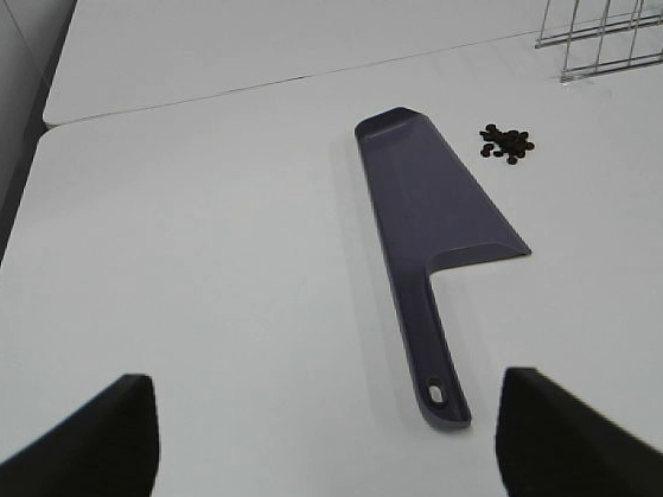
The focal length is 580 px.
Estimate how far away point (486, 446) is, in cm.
36.3
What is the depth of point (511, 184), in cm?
51.1
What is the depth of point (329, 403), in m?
0.396
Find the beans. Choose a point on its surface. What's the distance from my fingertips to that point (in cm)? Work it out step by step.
Where the fingertips would meet: pixel (323, 412), depth ≈ 12.1 cm
Beans: pixel (508, 142), depth ≈ 54.7 cm
Forward = object depth − fingertip depth = 54.7 − 12.1 = 42.6 cm
Right of the fingertips ≈ 17.1 cm
Down from the fingertips ≈ -14.0 cm
Straight-line distance = √(forward² + right² + down²) = √(42.6² + 17.1² + (-14.0)²) = 48.0 cm
